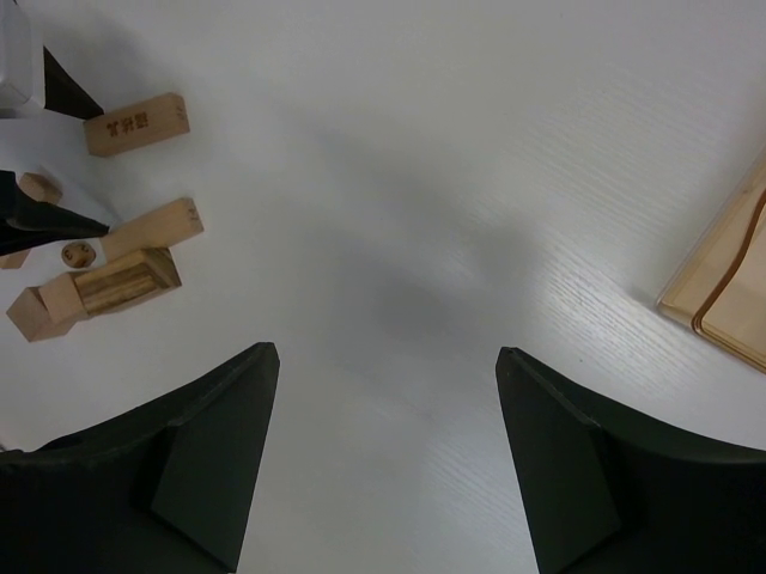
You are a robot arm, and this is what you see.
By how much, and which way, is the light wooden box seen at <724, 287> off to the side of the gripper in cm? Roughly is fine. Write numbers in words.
right by nineteen centimetres

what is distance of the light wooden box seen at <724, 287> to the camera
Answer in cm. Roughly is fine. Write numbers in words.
twenty-seven centimetres

